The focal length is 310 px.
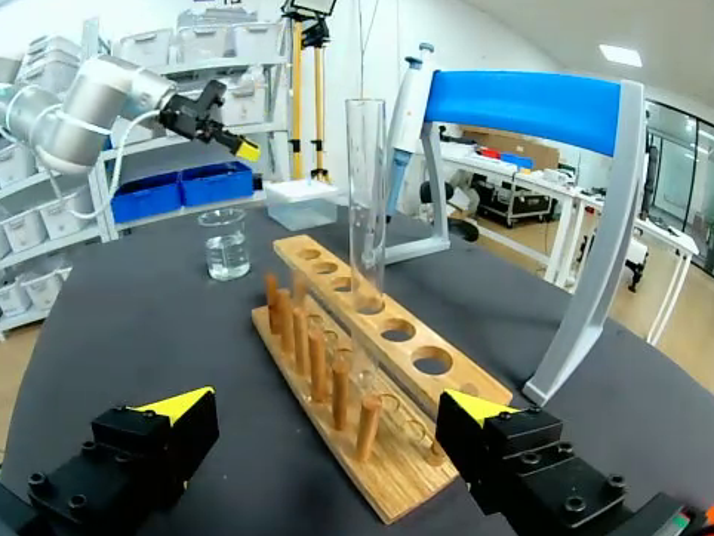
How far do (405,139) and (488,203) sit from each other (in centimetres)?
318.7

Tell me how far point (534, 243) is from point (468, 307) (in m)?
2.869

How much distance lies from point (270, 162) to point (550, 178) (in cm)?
191.3

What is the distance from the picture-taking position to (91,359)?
0.762 feet

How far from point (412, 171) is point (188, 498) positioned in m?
2.995

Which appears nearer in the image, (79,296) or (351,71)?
(79,296)

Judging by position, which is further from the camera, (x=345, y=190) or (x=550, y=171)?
(x=345, y=190)

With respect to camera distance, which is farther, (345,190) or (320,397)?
(345,190)

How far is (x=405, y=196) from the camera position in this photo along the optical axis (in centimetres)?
297.1

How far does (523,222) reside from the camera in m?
3.239

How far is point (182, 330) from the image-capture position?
29.3cm

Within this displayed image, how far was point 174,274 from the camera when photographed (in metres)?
0.405

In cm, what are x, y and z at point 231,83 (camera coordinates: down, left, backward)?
(-101.8, 65.2, -138.9)

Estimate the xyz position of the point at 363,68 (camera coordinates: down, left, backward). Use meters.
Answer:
(-1.713, -0.094, -2.299)

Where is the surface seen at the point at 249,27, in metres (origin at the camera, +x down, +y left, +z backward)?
(-1.389, 0.566, -1.312)

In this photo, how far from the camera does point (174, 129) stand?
0.422 m

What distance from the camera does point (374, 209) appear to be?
162 mm

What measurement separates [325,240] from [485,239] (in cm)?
250.7

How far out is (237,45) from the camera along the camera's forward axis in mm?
1346

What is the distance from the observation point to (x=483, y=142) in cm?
291.9

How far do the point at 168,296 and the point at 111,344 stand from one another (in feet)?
0.346

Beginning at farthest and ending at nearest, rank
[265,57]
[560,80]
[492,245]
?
1. [492,245]
2. [265,57]
3. [560,80]

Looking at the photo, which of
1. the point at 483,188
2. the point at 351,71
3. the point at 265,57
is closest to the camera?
the point at 265,57
